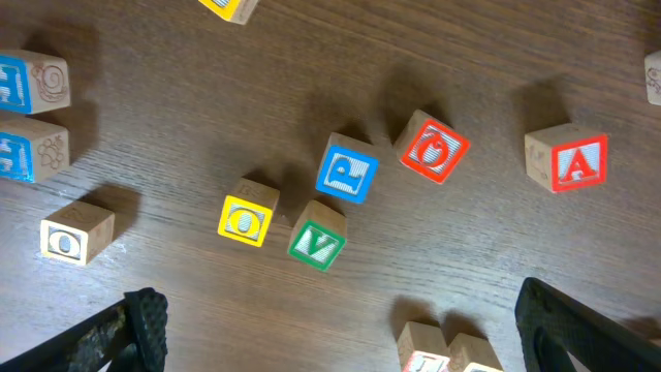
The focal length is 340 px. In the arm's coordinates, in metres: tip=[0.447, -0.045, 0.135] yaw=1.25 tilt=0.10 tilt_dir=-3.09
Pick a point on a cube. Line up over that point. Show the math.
Cube: at (35, 88)
Going straight down, the gripper lands at: (336, 175)
Gap right in the picture ≈ -0.173 m
Gap up in the picture ≈ 0.049 m
Picture right, in the arm's axes = (cos(yaw), sin(yaw)) = (cos(1.25), sin(1.25)) = (0.315, 0.949)
Picture up, in the arm's axes = (-sin(yaw), cos(yaw)) = (-0.949, 0.315)
Move = gap right × picture right + gap up × picture up = -0.173 × (0.315, 0.949) + 0.049 × (-0.949, 0.315) = (-0.101, -0.149) m
Target = tip + move = (0.447, -0.045) + (-0.101, -0.149) = (0.346, -0.194) m
Distance to move = √((-0.101)² + (-0.149)²) = 0.180 m
Lined up already (within 0.02 m)? 0.180 ≥ 0.02, so no
